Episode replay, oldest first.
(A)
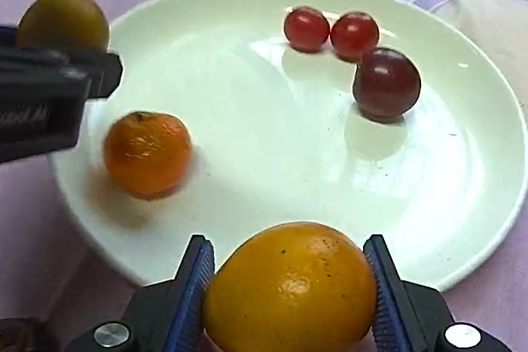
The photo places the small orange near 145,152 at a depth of 8 inches.
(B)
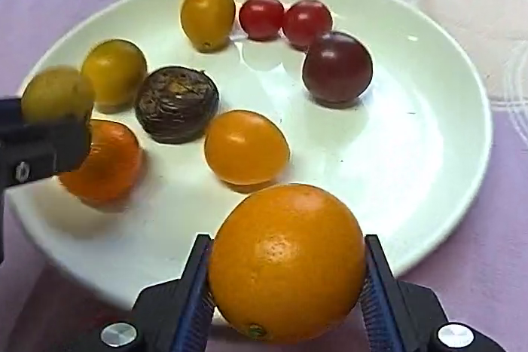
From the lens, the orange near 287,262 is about 4 inches away.
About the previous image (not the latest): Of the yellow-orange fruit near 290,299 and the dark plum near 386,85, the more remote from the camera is the dark plum.
